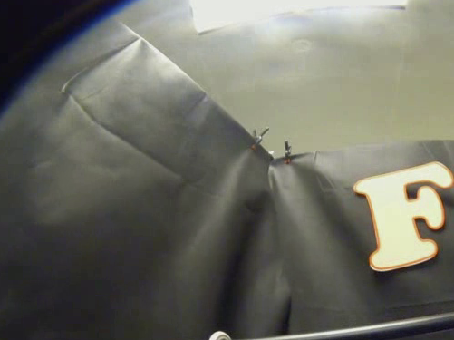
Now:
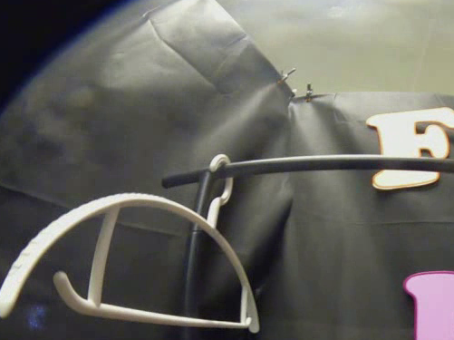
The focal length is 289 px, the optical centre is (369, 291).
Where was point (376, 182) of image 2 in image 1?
[373, 263]
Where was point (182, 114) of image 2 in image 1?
[150, 230]
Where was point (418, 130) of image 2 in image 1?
[409, 194]
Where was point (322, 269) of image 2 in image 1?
out of view
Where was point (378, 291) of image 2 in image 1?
out of view
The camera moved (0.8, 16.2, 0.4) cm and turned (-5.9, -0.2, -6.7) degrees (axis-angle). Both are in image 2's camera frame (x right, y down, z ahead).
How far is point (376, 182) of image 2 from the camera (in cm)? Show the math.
In image 1: (373, 263)
Lens distortion: too large to triangulate
Depth ≈ 68.5 cm
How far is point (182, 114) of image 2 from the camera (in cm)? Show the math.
In image 1: (150, 230)
Lens distortion: too large to triangulate
Depth ≈ 32.0 cm
